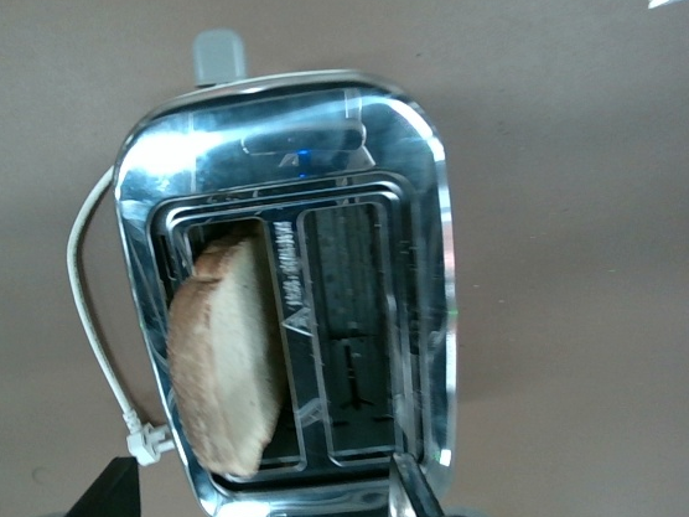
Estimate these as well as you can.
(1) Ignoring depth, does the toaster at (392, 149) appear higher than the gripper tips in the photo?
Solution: yes
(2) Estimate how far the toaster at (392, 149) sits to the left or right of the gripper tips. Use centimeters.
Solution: 5.0 to the right
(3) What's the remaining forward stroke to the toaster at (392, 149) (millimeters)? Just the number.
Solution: 45
